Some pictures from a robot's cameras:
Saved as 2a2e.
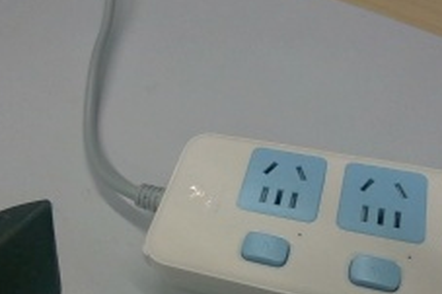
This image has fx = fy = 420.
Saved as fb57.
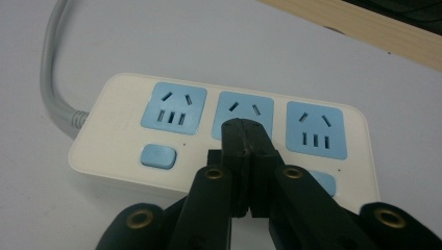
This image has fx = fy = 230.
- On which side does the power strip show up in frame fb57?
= left
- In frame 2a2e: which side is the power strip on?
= right
